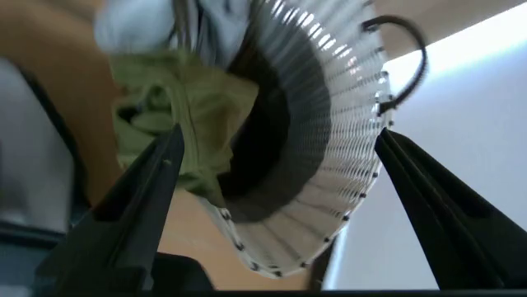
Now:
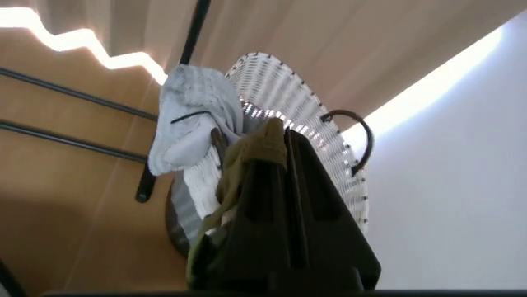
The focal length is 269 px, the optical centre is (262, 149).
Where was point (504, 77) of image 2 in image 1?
out of view
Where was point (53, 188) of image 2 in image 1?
[24, 57]
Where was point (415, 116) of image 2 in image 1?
[492, 63]
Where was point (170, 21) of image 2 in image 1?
out of view
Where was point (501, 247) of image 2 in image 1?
out of view
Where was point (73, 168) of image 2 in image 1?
[50, 38]
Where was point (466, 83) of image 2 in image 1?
out of view
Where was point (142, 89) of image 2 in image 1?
out of view
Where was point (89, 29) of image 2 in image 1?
out of view
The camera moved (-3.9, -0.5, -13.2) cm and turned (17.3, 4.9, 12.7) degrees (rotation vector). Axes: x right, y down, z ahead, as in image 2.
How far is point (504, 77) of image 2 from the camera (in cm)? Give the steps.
In image 1: out of view, so can't triangulate
Depth by eye ≈ 64.1 cm
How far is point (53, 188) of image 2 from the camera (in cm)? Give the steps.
In image 1: (24, 57)
Lens distortion: small
With the camera's turn undone = (24, 57) rotated by (-17.3, -4.9, -12.7) degrees = (-19, 196)
Shift in x = -19 - 53 = -72 px
Pixels from centre = -19 - 262 = -281 px
Depth = (focal length * move right - pixels from centre * move ahead) / shift = (269 * (-3.9) - (-281) * (-13.2)) / (-72) = (-1049.1 - 3709.2) / (-72) = -4758.3 / (-72) = 66.1 cm
